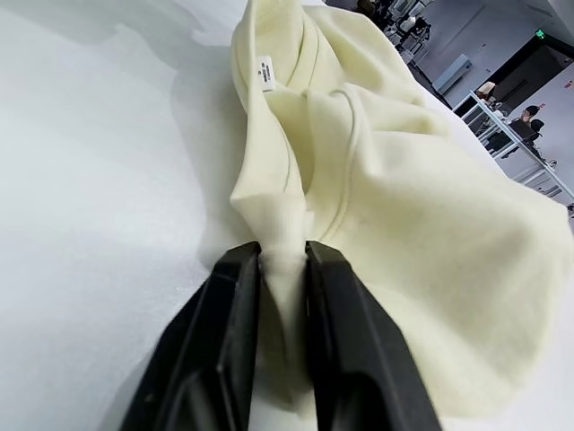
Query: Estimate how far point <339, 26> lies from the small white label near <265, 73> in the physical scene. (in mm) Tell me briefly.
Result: 113mm
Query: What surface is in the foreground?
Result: A plain white tabletop
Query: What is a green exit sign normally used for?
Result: Showing the way out
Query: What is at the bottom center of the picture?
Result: It is a black two-fingered gripper.
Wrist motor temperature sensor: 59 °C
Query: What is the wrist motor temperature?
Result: The wrist motor temperature is 59 °C.
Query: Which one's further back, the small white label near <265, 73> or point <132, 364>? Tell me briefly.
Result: The small white label near <265, 73>, I'd say.
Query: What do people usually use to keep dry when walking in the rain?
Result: An umbrella or raincoat
